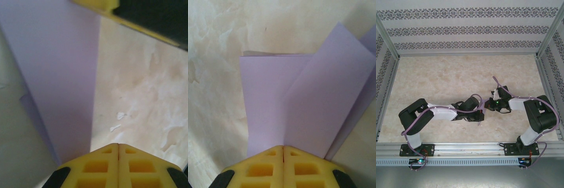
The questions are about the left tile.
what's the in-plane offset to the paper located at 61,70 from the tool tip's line Left: 32mm; up: 47mm.
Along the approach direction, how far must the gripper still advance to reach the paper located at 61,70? Approximately 12mm.
